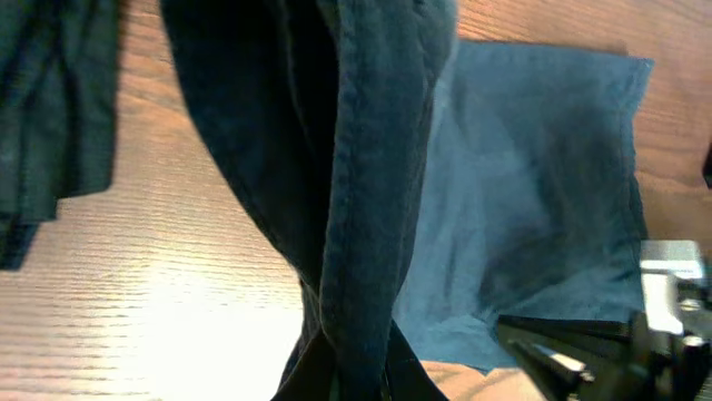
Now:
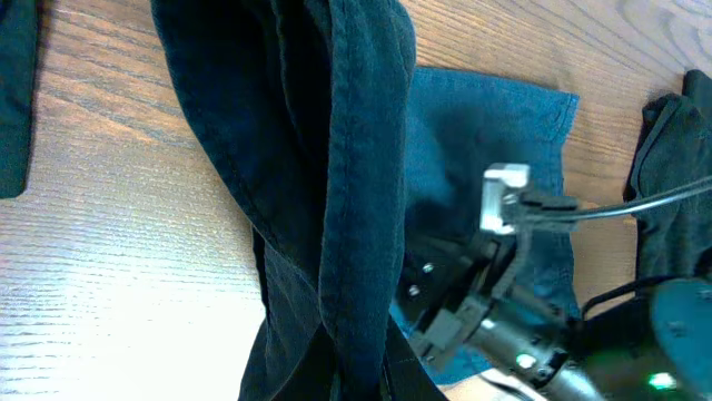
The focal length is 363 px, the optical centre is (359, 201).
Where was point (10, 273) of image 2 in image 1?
[105, 261]
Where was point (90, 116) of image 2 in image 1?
[165, 112]
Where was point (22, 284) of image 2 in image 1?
[115, 271]
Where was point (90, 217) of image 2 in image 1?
[169, 208]
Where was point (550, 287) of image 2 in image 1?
[619, 270]
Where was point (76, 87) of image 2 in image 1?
[151, 86]
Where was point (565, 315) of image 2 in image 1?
hidden
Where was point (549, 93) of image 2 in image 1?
[617, 60]
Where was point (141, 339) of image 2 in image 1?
[218, 322]
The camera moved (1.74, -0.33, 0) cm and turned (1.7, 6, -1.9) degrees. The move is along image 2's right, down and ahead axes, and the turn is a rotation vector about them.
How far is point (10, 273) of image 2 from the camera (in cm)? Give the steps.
Match in image 1: (105, 261)
Lens distortion: small
With the camera's turn undone = (105, 261) rotated by (-1.7, -6, 1.9) degrees = (40, 268)
Shift in x = 40 - 10 = 30 px
Pixels from centre = 40 - 359 = -319 px
Depth = (focal length · move right - pixels from centre · move ahead) / shift = (363 · 1.74 - (-319) · 0) / 30 = (631.62 - 0) / 30 = 631.62 / 30 = 21.1 cm
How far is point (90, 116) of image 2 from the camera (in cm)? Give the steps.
Match in image 1: (165, 112)
Lens distortion: small
With the camera's turn undone = (165, 112) rotated by (-1.7, -6, 1.9) degrees = (118, 111)
Shift in x = 118 - 90 = 28 px
Pixels from centre = 118 - 359 = -241 px
Depth = (focal length · move right - pixels from centre · move ahead) / shift = (363 · 1.74 - (-241) · 0) / 28 = (631.62 - 0) / 28 = 631.62 / 28 = 22.6 cm
